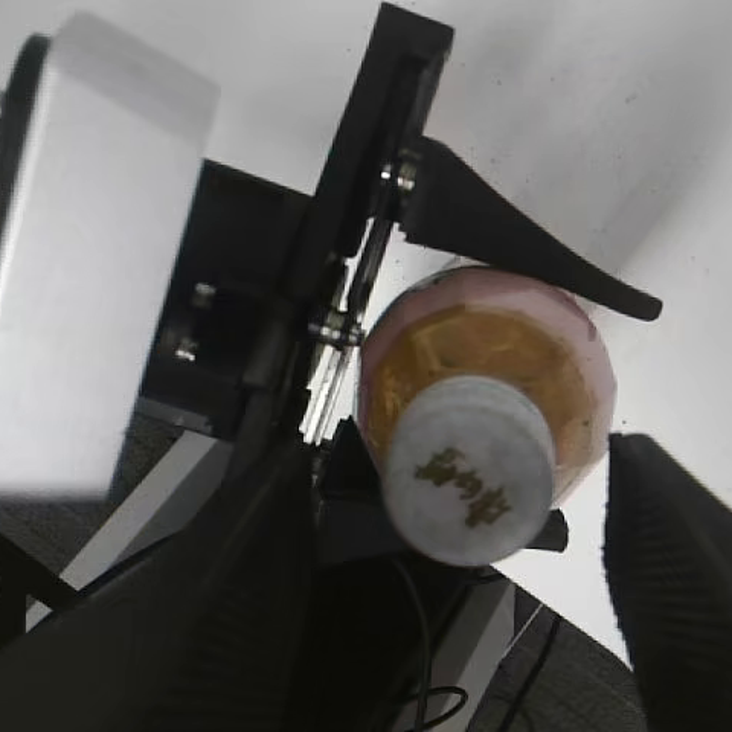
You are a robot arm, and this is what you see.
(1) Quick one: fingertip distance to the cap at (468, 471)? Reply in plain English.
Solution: My estimate: 0.5 cm.
